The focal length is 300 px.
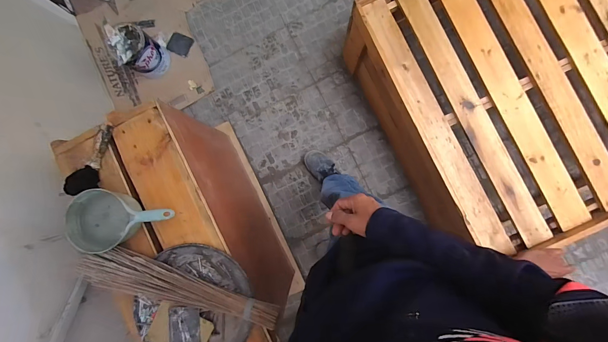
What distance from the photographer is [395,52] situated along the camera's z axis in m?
0.942

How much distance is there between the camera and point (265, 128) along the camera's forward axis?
1.351 meters

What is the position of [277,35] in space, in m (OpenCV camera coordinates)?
(-0.119, -0.611, 1.350)

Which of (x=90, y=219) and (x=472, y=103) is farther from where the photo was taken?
(x=472, y=103)

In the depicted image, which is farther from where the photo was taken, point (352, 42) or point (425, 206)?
point (425, 206)

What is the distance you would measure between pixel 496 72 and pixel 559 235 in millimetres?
522

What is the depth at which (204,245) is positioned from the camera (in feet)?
2.371

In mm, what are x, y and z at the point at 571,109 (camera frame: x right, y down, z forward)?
(805, -184, 903)

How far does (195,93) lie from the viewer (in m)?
1.348

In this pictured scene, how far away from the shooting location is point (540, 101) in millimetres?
923

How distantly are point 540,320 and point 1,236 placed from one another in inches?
38.39

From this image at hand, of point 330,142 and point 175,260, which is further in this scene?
point 330,142

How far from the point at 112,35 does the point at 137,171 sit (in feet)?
2.459

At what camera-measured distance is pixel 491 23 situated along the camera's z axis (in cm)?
95.1

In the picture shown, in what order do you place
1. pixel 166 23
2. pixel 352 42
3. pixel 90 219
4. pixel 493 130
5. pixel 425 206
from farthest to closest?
pixel 166 23 > pixel 425 206 > pixel 352 42 > pixel 493 130 > pixel 90 219

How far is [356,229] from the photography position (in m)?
0.463

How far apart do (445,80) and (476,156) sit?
255 millimetres

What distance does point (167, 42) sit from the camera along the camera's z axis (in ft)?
4.480

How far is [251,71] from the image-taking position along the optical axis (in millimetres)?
1363

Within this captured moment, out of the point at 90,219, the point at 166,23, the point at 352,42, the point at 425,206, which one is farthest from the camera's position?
the point at 166,23

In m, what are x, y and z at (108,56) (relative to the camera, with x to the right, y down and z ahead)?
(-0.901, -0.527, 1.383)

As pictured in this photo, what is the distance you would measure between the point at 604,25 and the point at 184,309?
1.429 m

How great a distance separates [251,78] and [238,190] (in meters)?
0.581
